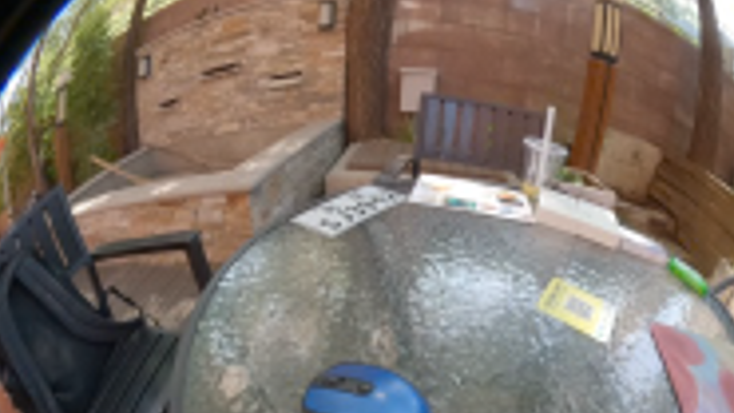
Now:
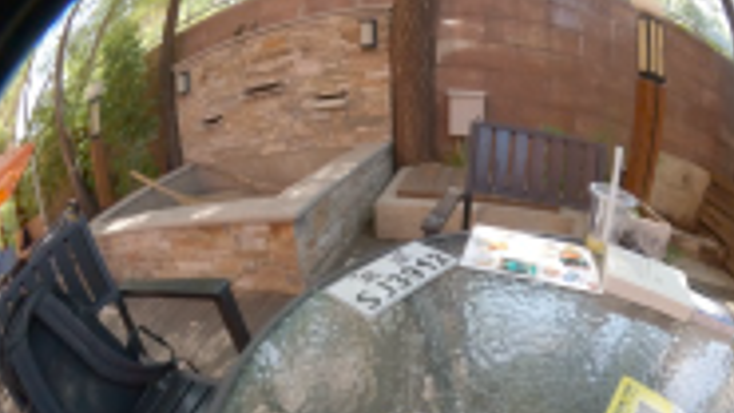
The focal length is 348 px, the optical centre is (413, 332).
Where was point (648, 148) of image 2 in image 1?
[596, 123]
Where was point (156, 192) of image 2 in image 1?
[114, 176]
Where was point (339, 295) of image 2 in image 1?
[303, 222]
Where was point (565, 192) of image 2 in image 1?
[508, 159]
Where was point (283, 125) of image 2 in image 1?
[238, 104]
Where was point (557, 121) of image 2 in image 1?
[507, 98]
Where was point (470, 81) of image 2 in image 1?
[423, 60]
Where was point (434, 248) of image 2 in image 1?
[385, 189]
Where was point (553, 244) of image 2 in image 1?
[491, 188]
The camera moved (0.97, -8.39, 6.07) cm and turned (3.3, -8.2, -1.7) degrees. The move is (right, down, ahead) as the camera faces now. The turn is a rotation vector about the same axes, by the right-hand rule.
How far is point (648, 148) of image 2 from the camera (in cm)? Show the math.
In image 1: (596, 123)
Lens distortion: too large to triangulate
Depth by eye ≈ 152.8 cm
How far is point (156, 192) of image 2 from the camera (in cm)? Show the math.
In image 1: (114, 176)
Lens distortion: too large to triangulate
Depth by eye ≈ 257.3 cm
